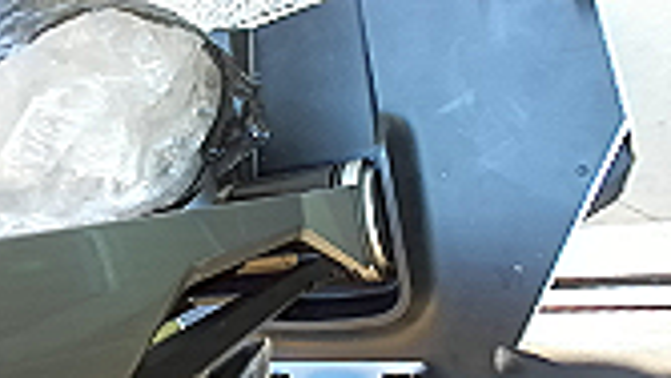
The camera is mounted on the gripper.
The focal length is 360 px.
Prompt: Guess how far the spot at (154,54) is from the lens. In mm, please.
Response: I'd say 285 millimetres.

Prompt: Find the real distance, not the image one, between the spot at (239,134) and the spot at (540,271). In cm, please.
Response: Roughly 31.4 centimetres.

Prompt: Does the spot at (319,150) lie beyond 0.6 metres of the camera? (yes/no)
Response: No.

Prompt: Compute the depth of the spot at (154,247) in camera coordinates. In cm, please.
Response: Maybe 13.6 centimetres.

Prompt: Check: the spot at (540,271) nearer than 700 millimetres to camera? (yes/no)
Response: Yes.

